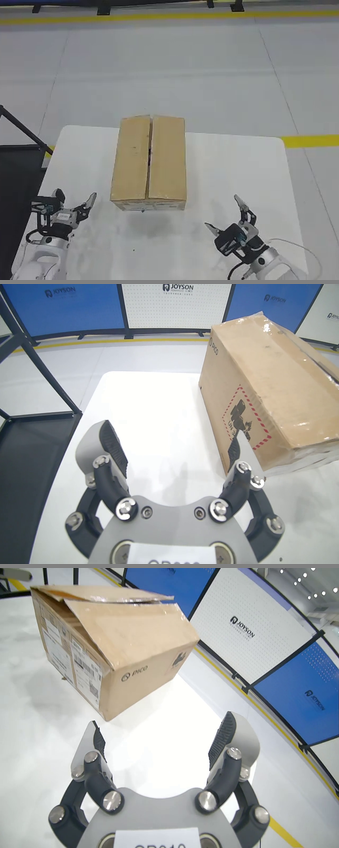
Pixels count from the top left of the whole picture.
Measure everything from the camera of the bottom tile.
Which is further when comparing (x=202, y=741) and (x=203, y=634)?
(x=203, y=634)

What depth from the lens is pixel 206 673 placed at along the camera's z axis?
190.8 centimetres

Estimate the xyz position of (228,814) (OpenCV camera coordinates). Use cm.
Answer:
(16.0, 26.6, 30.1)

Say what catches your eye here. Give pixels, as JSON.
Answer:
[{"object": "box", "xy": [114, 645]}]

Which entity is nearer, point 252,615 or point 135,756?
point 135,756

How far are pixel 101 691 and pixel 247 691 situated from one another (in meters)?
2.44

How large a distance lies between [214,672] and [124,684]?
6.647ft

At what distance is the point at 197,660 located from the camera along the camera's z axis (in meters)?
2.00

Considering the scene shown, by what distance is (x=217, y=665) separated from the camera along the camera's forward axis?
2.18 meters

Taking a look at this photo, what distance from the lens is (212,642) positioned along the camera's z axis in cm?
214.2

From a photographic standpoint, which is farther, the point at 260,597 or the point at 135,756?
the point at 260,597

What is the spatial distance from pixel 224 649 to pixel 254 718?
1.20 metres

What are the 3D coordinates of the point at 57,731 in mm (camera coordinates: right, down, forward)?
(-216, 53, 256)

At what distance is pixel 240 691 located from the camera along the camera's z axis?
2.03 m

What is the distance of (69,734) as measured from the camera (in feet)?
0.86

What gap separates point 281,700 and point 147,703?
2470mm

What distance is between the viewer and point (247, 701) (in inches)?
76.14

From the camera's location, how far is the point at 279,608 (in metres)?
1.48
